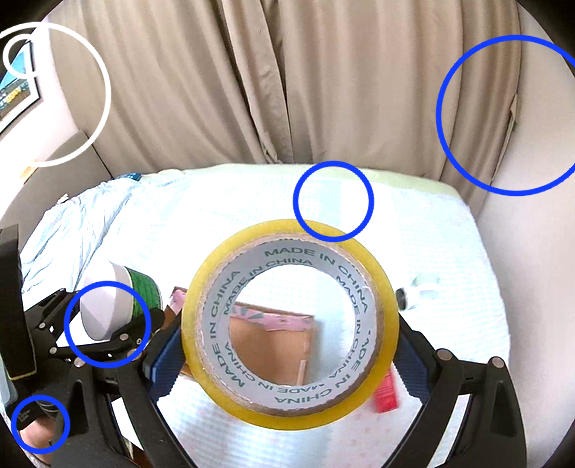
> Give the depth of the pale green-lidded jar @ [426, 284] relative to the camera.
42.3 cm.
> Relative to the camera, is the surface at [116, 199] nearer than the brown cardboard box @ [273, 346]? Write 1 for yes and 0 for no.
0
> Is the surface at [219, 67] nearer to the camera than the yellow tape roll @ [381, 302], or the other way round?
The yellow tape roll @ [381, 302].
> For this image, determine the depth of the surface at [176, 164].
91.5 cm.
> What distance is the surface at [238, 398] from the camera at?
7.7 cm.
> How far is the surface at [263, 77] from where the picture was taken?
61.9 cm.
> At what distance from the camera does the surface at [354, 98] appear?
60.5 cm.
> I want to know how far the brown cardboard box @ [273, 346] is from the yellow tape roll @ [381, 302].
39.5 cm.
